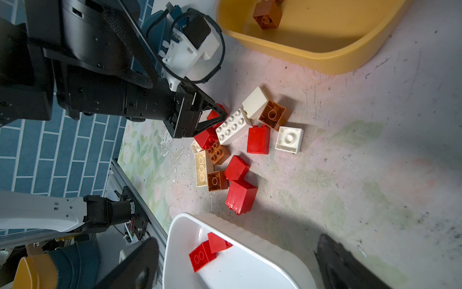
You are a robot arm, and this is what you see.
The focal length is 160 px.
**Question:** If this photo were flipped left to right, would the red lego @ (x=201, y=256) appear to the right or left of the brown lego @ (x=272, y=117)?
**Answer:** right

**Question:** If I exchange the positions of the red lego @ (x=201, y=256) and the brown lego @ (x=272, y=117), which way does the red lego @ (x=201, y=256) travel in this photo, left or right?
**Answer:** right

